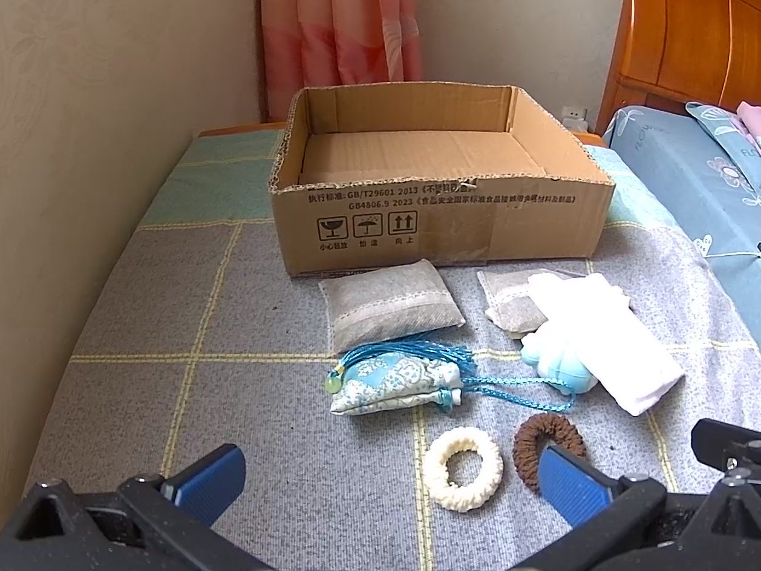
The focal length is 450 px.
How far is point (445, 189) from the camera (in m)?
0.295
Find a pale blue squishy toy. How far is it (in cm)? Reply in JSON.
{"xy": [547, 352], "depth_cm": 25.7}
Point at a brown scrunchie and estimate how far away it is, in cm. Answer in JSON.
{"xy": [537, 428], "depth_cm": 24.2}
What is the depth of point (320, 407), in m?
0.268
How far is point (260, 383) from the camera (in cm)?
27.8
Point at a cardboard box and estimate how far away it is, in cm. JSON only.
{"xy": [372, 199], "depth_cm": 29.3}
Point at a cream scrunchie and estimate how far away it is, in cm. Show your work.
Location: (460, 499)
Opposite edges: (425, 485), (499, 452)
Size in the image = √((499 - 425)² + (485 - 452)²) = 81 px
True size ≈ 4.3 cm
Depth = focal length · true size / size in the image = 450 · 4.3 / 81 = 23.9 cm
